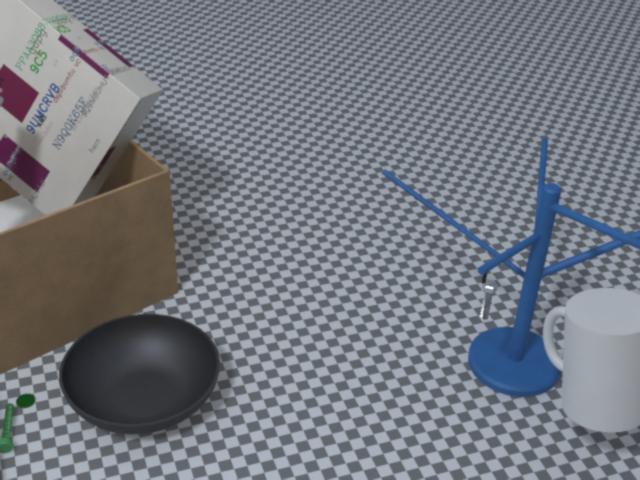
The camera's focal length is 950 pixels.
Comparing how far point (54, 332) and the mug @ (599, 358) are from the camera, the nearer is the mug @ (599, 358).
In this image, the depth of the bolt @ (489, 290) is roughly 88.9 cm.
The z-distance from the camera to the bowl @ (139, 373) is 100.4 cm.
In this image, the depth of point (3, 370) is roughly 100.1 cm.
The photo places point (174, 98) at a depth of 148.8 cm.
Between the bolt @ (489, 290) and the bowl @ (139, 373), the distance is 37.9 cm.
In camera coordinates, point (575, 188) has a depth of 132.5 cm.
